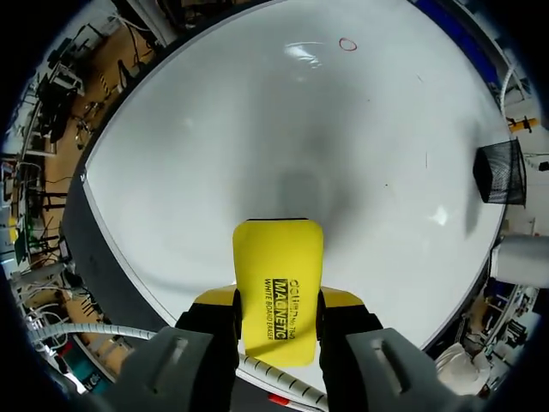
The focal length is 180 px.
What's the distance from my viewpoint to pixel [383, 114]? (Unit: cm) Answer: 14.4 cm from the camera.
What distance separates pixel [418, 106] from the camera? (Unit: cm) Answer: 14.3 cm from the camera.
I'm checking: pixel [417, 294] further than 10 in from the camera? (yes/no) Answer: no
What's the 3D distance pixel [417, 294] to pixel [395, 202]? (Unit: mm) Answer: Looks like 126 mm.
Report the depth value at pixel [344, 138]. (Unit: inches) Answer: Estimated at 5.8 in.
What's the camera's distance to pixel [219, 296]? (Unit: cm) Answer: I'd estimate 8.0 cm.
